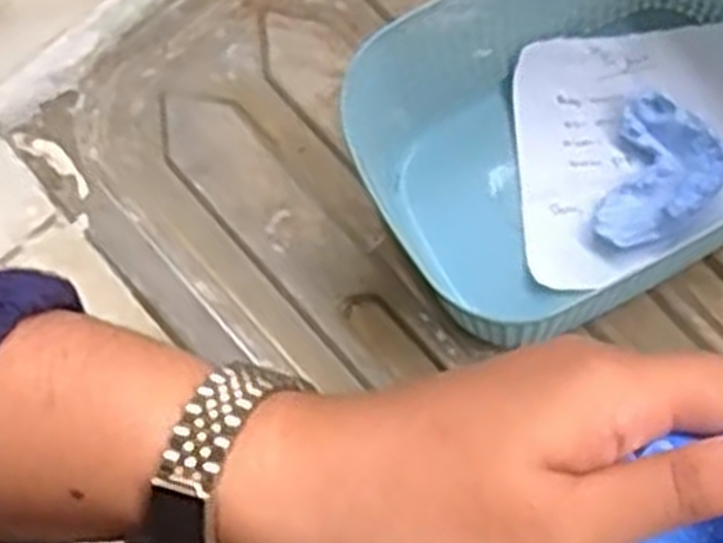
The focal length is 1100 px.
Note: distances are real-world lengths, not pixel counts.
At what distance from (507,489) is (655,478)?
34 millimetres

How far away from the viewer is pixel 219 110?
1.578ft

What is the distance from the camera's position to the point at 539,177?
44.5cm

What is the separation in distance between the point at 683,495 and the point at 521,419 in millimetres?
40

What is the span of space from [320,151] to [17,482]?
237 millimetres

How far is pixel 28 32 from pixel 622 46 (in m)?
0.250

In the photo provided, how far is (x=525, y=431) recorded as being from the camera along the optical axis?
23.8cm

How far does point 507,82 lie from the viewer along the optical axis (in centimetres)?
45.1

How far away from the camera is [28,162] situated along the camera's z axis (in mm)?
475

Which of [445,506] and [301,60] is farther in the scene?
[301,60]

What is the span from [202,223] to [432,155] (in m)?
0.099

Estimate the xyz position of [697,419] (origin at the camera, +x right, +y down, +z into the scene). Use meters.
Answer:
(0.078, 0.034, 0.250)

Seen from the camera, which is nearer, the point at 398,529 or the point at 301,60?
the point at 398,529

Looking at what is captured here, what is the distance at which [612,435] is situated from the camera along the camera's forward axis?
0.240m

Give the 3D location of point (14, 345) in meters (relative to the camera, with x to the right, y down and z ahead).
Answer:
(-0.080, 0.018, 0.267)

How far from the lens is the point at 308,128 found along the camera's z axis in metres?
0.469

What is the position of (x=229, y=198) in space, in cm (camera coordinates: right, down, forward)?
(-5.4, -3.0, 46.7)

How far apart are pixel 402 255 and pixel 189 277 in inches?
3.42

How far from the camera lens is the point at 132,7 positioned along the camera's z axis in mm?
487

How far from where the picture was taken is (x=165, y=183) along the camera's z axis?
18.59 inches
